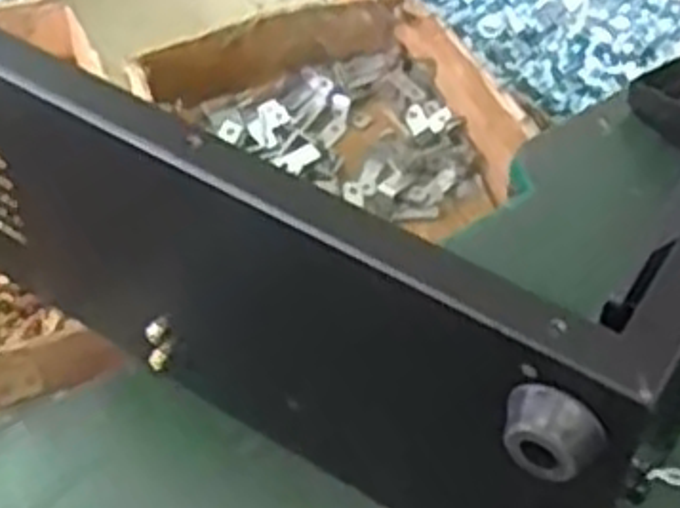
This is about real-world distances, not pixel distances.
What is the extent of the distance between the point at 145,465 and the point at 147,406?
2.2cm

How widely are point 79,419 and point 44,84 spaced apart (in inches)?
4.98

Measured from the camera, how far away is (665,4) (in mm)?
621

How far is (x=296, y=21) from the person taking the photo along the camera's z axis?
0.60 m

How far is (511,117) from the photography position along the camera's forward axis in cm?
55.9

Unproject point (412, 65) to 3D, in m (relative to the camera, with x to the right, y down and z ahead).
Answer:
(0.040, -0.103, 0.617)

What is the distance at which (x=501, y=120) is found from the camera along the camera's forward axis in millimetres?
564

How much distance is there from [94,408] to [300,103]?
0.830ft

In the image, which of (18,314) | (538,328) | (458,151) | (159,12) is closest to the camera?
(538,328)

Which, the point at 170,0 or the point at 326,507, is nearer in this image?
the point at 326,507

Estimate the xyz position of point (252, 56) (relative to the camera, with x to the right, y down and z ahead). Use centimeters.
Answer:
(-4.7, -10.7, 61.1)

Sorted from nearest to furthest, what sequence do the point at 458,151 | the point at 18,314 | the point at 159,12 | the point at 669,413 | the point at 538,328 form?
the point at 538,328 → the point at 669,413 → the point at 18,314 → the point at 458,151 → the point at 159,12

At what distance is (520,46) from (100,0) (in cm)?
26.9

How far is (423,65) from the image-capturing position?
0.61 meters

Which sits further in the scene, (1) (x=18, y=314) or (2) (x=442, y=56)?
(2) (x=442, y=56)

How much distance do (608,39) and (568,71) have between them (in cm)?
2.8

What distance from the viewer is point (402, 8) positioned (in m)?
0.60

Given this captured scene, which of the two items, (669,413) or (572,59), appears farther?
(572,59)

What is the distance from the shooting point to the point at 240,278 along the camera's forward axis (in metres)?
0.41

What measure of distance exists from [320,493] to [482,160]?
0.24 m

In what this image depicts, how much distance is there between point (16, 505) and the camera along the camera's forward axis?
0.38 meters

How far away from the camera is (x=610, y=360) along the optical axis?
27.1cm

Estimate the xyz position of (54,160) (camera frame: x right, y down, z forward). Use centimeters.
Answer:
(-13.3, -4.3, 52.6)
